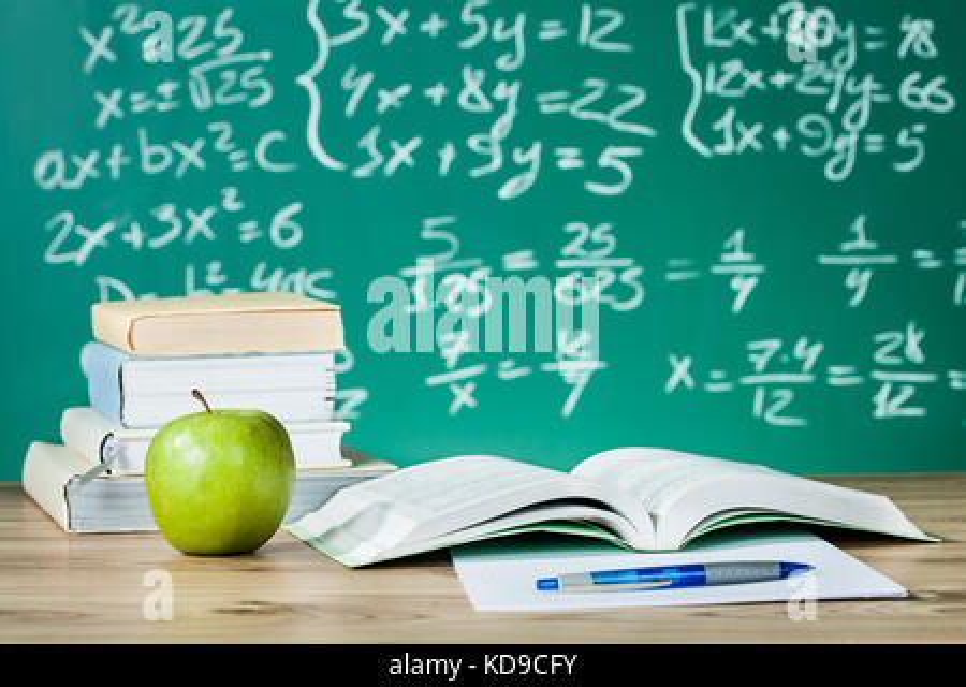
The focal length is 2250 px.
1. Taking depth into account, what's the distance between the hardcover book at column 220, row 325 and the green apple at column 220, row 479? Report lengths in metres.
0.15
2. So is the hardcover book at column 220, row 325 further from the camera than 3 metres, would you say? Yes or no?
No
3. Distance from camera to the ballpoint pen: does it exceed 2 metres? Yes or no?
No
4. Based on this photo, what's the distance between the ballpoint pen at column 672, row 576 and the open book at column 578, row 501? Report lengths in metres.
0.11
